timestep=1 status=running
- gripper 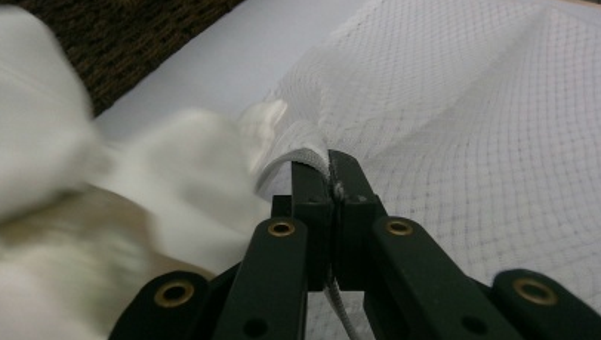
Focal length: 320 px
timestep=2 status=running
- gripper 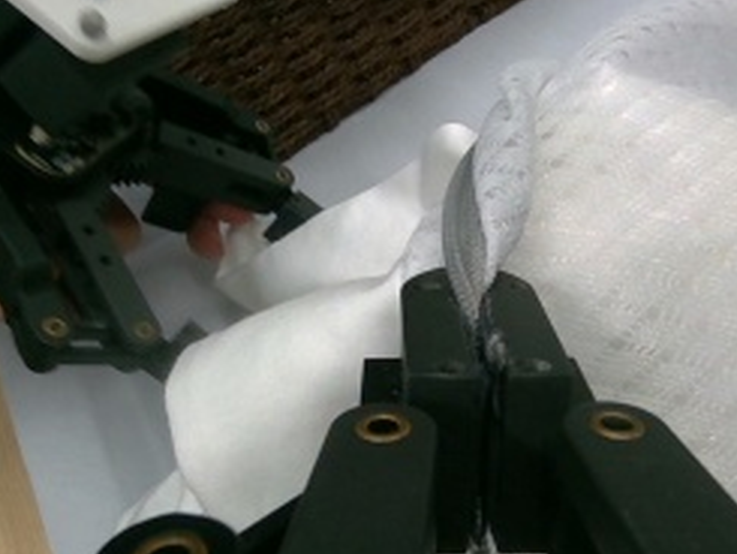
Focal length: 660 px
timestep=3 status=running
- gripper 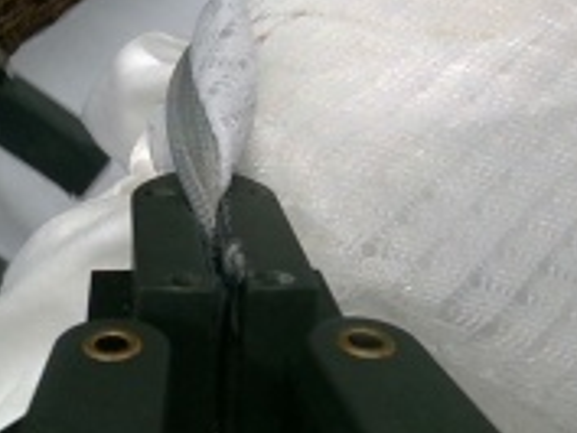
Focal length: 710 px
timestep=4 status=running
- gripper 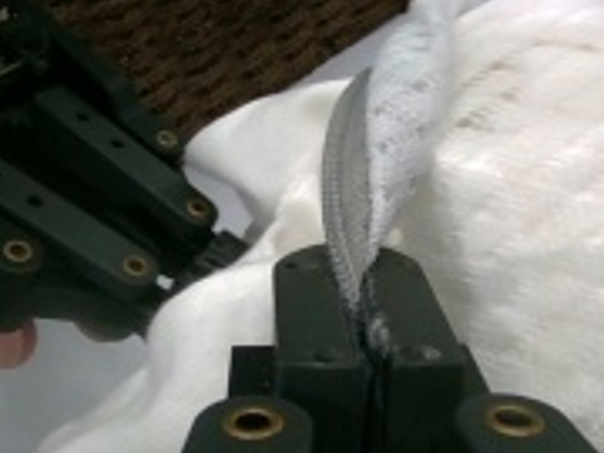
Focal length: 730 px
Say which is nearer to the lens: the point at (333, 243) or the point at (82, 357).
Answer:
The point at (333, 243)
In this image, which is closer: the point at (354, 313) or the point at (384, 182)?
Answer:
The point at (354, 313)
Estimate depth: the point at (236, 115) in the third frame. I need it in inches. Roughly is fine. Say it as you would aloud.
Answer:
Five inches
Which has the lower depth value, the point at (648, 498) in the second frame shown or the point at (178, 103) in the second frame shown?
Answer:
The point at (648, 498) in the second frame shown
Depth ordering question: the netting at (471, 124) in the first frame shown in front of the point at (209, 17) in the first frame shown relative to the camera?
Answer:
Yes
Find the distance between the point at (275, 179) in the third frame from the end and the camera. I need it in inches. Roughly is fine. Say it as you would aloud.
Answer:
Ten inches
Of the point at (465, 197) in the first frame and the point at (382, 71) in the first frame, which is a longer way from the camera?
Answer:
The point at (382, 71) in the first frame
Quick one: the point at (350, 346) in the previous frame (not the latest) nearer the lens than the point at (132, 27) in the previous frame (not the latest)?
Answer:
Yes
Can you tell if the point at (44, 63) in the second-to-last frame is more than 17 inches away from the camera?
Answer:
No
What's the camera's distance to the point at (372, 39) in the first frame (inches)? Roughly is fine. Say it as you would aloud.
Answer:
Eleven inches
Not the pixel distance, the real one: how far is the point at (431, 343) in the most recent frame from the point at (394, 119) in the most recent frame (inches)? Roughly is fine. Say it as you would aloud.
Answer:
Three inches
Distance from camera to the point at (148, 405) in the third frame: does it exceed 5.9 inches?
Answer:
No
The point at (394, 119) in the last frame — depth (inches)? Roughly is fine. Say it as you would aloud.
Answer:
Six inches
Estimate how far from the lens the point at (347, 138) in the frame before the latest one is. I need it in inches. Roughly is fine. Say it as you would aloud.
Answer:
Seven inches
